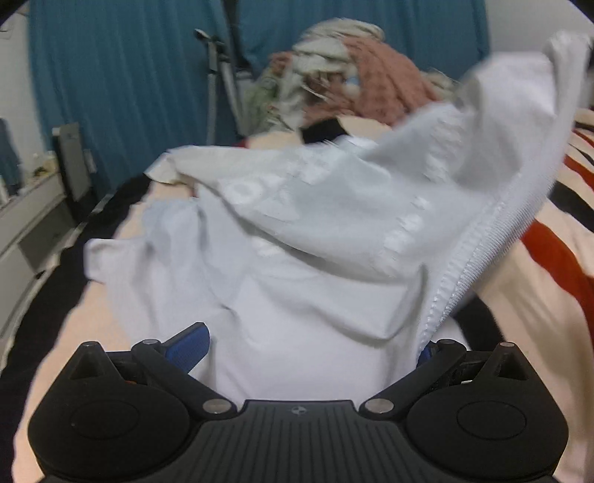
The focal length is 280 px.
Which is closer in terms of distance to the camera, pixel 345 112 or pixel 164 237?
pixel 164 237

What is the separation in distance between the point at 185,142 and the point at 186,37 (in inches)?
27.95

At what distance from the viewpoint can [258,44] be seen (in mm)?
1221

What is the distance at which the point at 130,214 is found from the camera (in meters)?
0.370

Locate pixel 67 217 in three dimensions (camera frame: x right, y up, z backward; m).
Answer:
(-1.574, 0.281, -1.359)

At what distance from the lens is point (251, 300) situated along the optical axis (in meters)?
0.209

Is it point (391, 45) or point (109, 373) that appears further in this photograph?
point (391, 45)

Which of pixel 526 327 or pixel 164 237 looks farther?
pixel 164 237

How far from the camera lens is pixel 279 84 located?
1117mm

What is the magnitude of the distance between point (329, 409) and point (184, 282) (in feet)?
0.695

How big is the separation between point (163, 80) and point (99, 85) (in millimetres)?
517

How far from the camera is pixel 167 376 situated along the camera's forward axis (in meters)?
0.071

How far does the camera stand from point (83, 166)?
3.712ft

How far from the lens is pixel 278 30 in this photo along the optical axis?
1.175 m

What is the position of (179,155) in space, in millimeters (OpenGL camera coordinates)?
(-251, 213, -508)

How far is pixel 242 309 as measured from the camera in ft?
0.667

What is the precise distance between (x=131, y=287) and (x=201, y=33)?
1473mm
